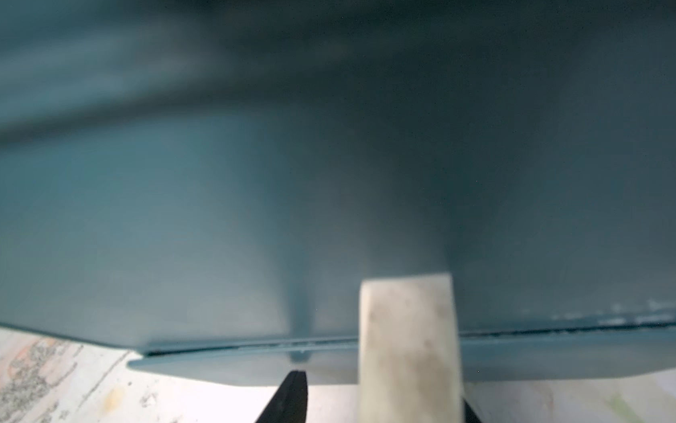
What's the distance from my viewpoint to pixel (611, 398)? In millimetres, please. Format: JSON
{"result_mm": 109}

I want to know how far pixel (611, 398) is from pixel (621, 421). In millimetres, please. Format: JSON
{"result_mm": 8}

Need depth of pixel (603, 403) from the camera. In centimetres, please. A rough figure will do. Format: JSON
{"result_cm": 11}

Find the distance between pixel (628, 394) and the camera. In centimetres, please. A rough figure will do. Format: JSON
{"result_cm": 11}

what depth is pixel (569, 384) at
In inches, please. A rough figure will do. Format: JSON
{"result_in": 5}

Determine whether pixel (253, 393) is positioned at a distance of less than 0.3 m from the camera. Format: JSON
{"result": true}

